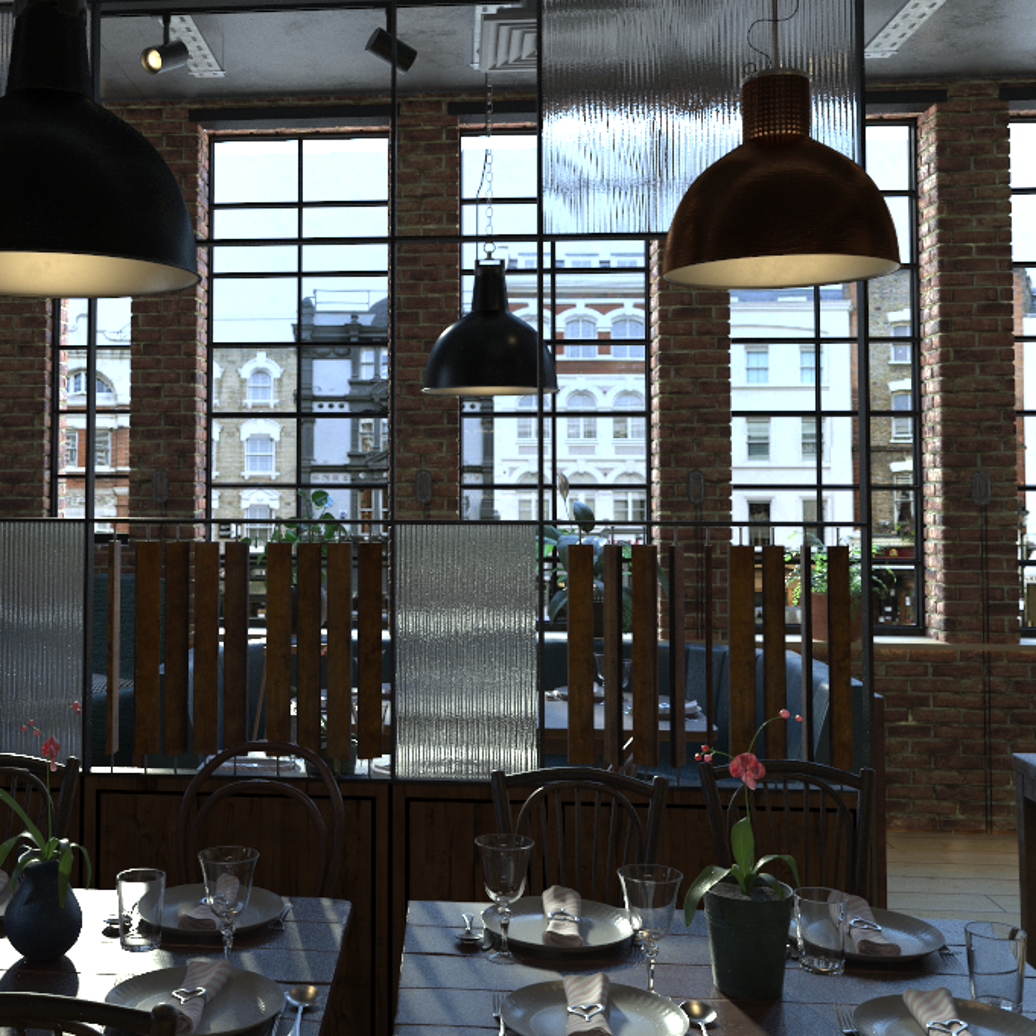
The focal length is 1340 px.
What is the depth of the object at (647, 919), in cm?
205.2
